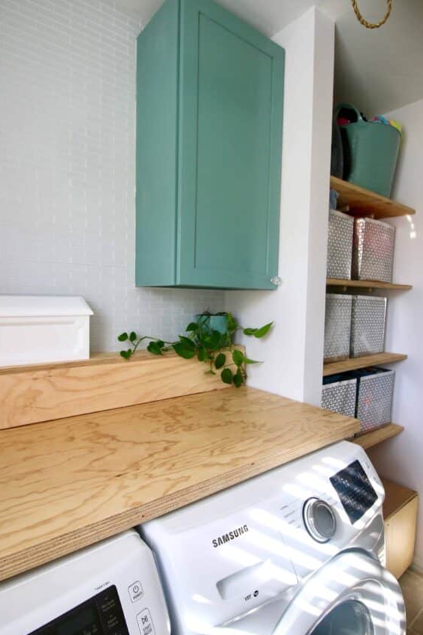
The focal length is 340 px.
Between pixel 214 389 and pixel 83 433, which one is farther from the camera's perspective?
pixel 214 389

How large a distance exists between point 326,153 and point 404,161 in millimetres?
827

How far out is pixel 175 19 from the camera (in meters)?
1.11

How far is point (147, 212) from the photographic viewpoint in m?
1.29

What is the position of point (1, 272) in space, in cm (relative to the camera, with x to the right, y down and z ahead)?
(-69, -15, 115)

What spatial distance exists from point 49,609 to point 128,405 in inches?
27.9

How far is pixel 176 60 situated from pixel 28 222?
718 mm

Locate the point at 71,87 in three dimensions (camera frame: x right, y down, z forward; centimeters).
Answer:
(-50, -82, 126)

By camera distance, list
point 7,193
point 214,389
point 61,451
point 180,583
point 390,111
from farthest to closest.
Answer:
point 390,111
point 214,389
point 7,193
point 61,451
point 180,583

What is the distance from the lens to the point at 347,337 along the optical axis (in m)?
1.59

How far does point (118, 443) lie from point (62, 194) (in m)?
0.89

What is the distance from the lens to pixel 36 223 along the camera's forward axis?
1209mm

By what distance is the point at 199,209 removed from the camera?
115 cm

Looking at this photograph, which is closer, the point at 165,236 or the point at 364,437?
the point at 165,236

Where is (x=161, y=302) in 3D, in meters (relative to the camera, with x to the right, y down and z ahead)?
(-0.22, -0.06, 1.51)

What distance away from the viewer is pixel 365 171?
62.1 inches

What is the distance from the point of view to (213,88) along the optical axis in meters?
1.16

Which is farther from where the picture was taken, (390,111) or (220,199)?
(390,111)

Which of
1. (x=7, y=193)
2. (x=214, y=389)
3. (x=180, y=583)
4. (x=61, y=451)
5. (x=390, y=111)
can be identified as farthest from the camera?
(x=390, y=111)

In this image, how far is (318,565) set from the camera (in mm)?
747

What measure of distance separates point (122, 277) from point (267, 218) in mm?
623

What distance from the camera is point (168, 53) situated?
1152 mm

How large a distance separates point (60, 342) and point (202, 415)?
1.71 ft
